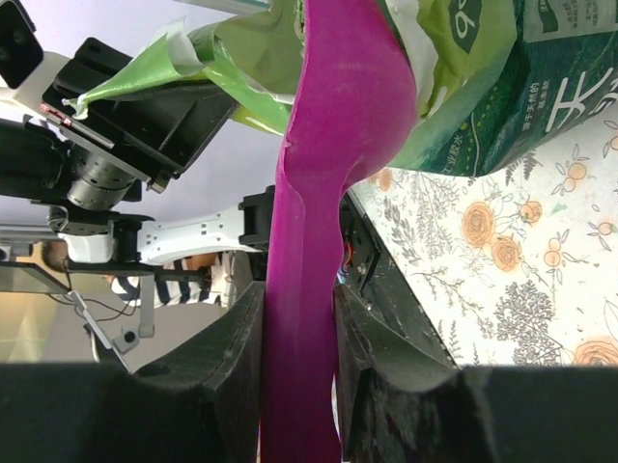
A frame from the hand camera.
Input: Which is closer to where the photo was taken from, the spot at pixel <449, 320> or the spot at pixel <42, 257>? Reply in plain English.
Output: The spot at pixel <449, 320> is closest.
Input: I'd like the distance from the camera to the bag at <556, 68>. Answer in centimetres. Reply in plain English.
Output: Roughly 19.1 centimeters.
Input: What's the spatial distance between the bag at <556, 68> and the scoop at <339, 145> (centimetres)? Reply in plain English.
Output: Roughly 12.9 centimeters.
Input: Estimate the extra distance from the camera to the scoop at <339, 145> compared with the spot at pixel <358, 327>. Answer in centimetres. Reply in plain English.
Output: Around 3.4 centimeters deeper.
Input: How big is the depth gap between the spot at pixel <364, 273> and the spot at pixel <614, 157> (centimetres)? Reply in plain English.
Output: Close to 29.0 centimeters.
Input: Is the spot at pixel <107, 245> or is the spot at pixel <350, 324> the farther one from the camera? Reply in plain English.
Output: The spot at pixel <107, 245> lies farther out.
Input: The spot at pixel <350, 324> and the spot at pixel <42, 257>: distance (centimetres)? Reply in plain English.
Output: Roughly 88.5 centimeters in a straight line.
